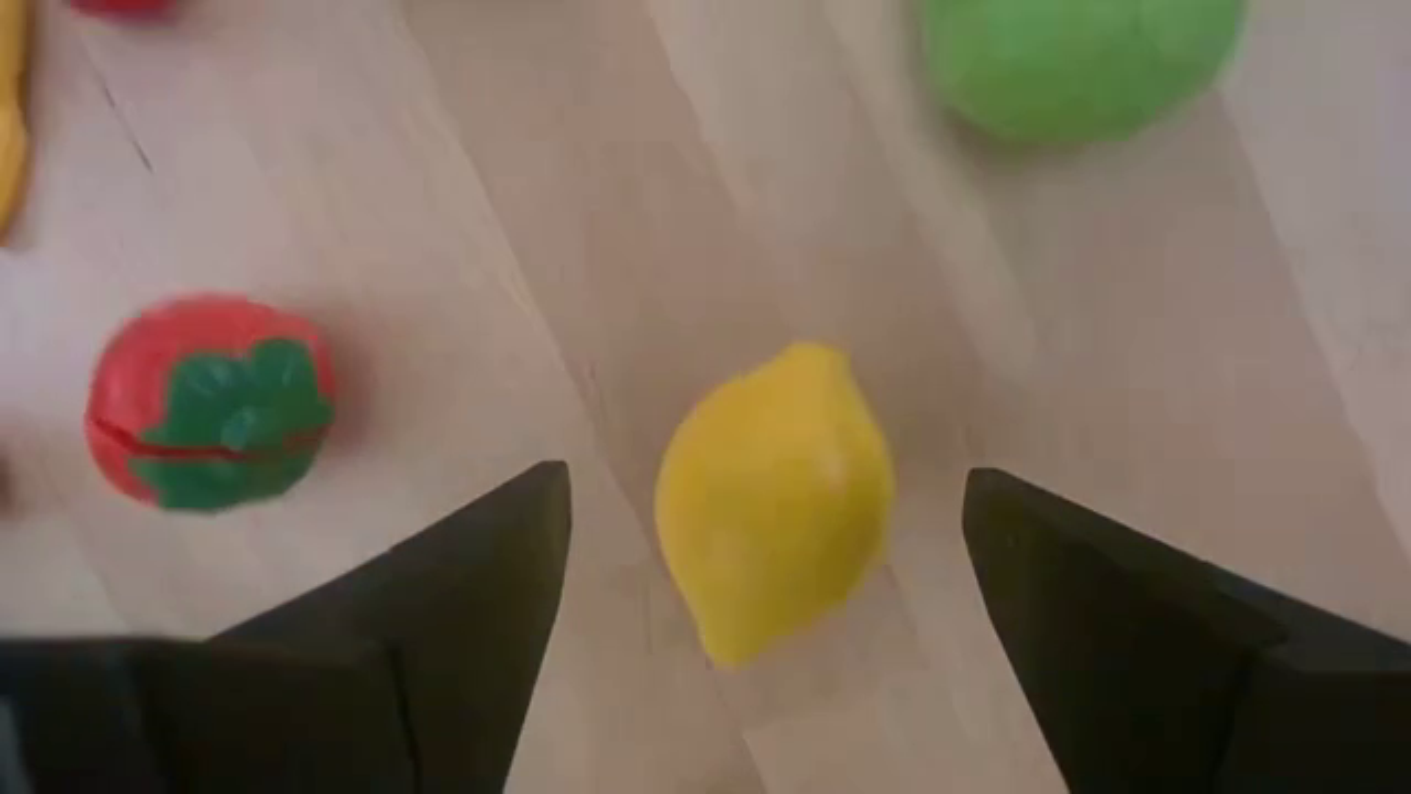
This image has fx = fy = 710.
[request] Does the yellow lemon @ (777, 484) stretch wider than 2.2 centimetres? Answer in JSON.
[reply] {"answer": true}
